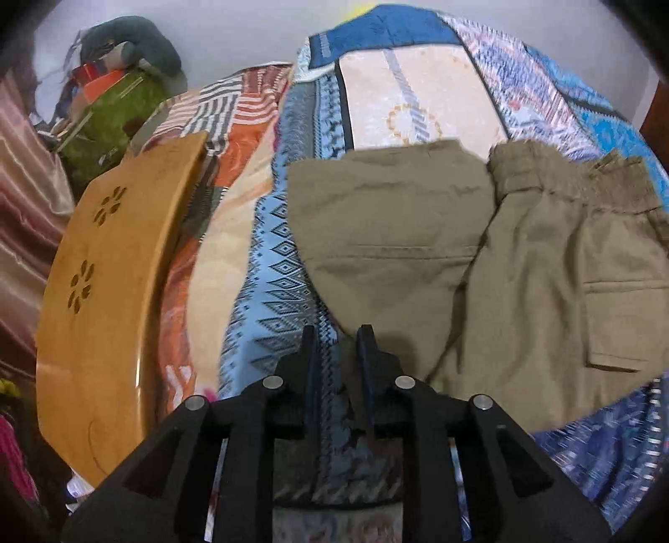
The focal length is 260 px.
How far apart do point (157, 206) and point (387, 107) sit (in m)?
0.278

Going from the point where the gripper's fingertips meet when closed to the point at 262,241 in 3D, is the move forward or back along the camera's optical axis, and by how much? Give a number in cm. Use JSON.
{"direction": "forward", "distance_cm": 5.7}

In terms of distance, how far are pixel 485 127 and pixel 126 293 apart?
39.8 cm

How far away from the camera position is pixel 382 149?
0.162 meters

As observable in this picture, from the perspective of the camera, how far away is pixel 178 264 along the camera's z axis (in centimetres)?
24.4

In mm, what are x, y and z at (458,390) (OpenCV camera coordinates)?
(56, 55, 98)

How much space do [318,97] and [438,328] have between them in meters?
0.243

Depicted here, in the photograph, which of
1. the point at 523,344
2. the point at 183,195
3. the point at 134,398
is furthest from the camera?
the point at 183,195

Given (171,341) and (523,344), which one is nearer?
(523,344)

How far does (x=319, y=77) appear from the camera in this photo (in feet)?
0.783

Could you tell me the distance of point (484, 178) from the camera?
0.466ft

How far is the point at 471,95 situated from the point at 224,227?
0.284 meters

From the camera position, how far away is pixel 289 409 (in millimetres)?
70

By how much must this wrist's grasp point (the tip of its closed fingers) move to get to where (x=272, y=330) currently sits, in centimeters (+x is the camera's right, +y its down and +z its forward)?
(-3.6, 0.0, 1.0)

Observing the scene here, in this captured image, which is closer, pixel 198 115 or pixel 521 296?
pixel 521 296

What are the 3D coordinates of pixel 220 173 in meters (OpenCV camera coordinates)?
(-0.189, -0.158, 0.372)

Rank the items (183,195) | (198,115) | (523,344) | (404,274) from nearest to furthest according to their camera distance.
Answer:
1. (523,344)
2. (404,274)
3. (183,195)
4. (198,115)

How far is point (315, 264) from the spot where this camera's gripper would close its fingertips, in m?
0.039

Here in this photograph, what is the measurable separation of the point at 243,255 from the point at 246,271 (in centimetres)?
1.7

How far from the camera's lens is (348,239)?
0.447 feet

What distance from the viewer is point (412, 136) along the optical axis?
19.1 cm

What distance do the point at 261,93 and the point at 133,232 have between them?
39.1 centimetres

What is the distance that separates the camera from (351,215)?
14.0cm

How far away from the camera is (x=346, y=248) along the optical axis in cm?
13.5

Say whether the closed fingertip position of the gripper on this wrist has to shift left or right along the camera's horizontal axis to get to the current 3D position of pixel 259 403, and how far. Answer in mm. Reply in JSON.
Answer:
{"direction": "left", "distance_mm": 23}

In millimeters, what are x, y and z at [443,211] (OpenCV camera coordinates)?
(62, -33, 136)

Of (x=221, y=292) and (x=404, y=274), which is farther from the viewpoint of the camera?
(x=221, y=292)
